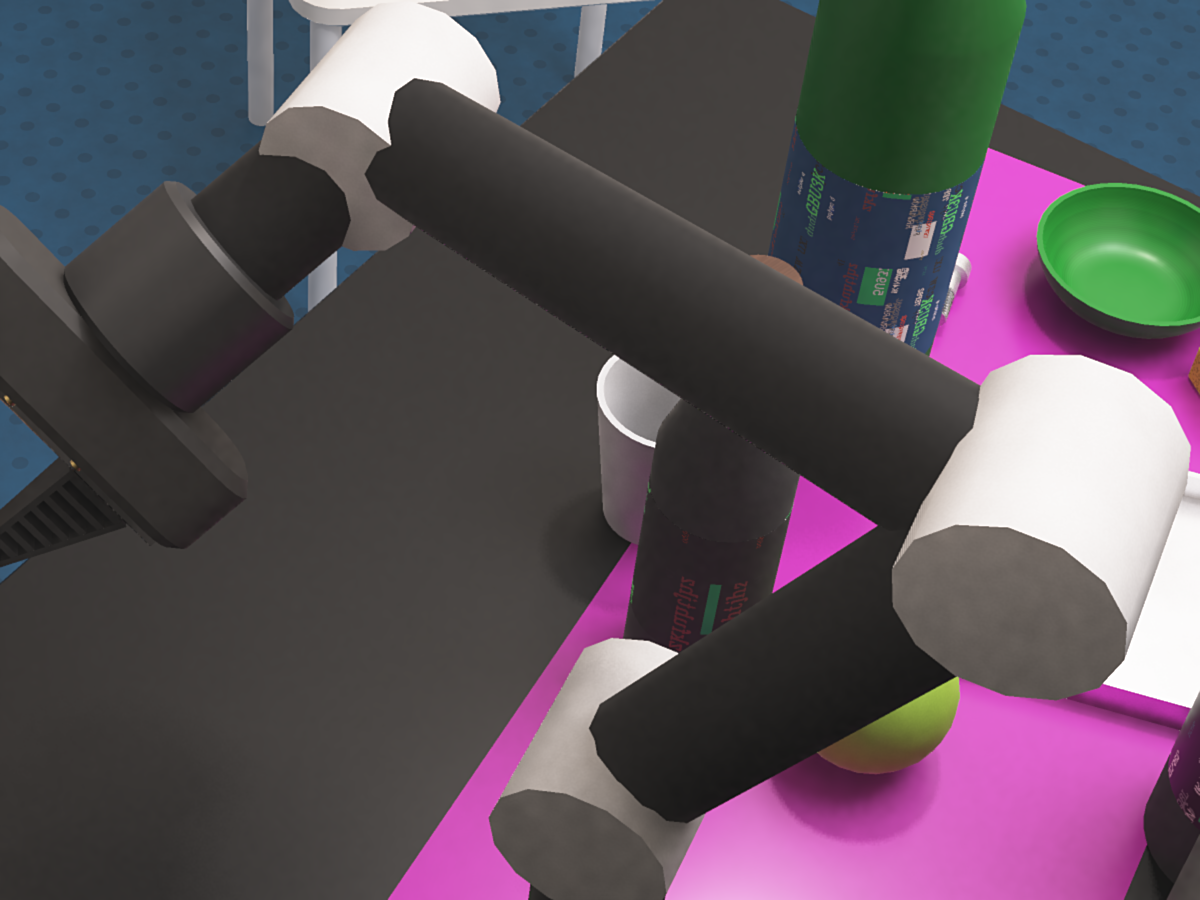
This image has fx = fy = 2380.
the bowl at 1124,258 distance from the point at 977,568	27.4 in.
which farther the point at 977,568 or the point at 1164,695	The point at 1164,695.
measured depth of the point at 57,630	40.9 in.
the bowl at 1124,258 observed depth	49.8 in.
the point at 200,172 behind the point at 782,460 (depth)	76.1 in.
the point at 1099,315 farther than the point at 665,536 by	9.0 in.
